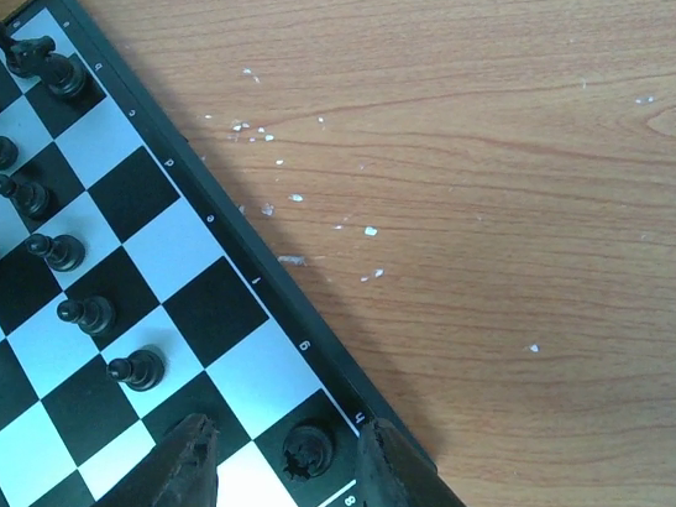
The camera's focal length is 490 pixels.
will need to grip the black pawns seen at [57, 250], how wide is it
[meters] My estimate is 0.014 meters.
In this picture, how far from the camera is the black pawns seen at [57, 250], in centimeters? It's 19.1 centimeters away.
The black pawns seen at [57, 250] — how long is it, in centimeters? Around 2.2 centimeters, longest side.
